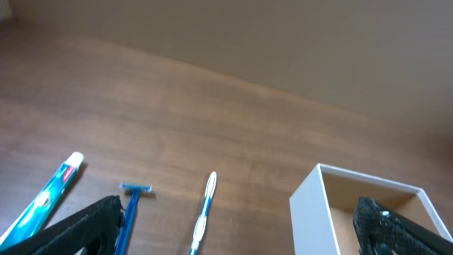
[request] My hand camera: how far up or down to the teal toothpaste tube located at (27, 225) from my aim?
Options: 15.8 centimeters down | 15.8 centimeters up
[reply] 15.8 centimeters down
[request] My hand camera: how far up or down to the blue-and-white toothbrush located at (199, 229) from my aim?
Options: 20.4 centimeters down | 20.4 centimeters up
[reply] 20.4 centimeters down
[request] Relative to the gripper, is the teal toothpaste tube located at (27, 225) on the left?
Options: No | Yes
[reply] Yes
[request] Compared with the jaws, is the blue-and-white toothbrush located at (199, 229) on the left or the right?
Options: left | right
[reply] left
